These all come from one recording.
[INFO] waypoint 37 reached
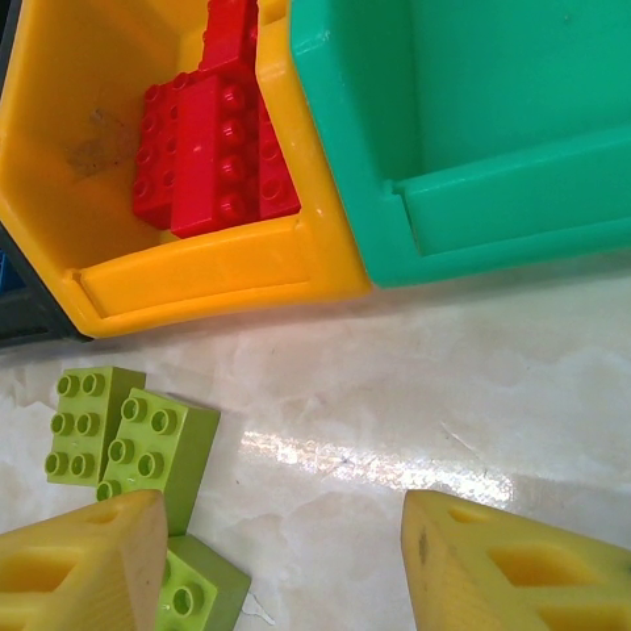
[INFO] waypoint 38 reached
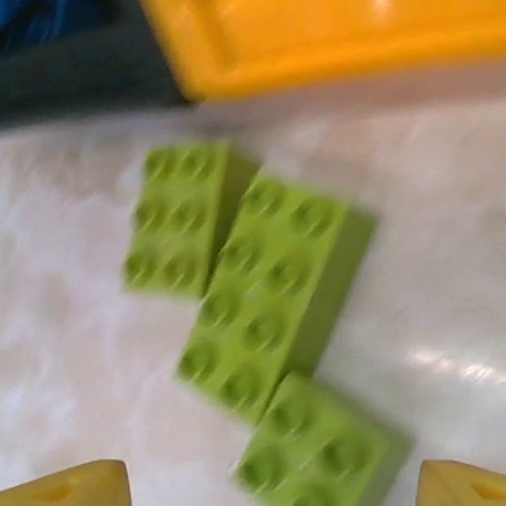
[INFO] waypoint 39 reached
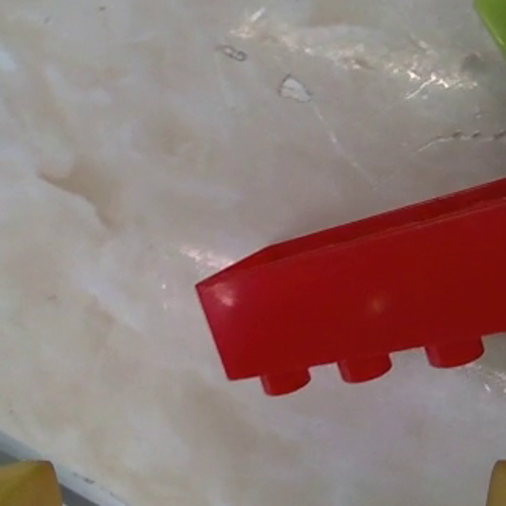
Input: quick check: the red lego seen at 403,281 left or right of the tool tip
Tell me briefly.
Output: Going by the photo, right.
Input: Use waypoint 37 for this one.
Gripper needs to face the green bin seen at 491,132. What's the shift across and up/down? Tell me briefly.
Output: 6.9 cm to the right and 5.5 cm up, then it's aligned.
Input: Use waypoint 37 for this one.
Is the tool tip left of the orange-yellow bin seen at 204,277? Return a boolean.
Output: False
